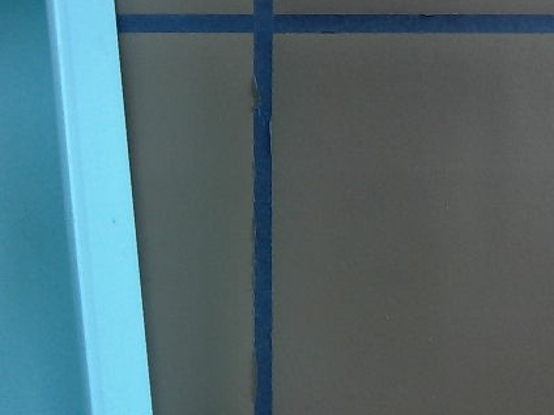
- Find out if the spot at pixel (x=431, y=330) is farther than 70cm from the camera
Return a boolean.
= false
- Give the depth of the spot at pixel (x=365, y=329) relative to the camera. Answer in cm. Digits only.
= 33.4
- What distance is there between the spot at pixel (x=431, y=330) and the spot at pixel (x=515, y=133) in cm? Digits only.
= 11.9
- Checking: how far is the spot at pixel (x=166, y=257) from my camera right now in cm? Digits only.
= 33.9
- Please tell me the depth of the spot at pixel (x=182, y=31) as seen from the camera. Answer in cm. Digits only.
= 33.2
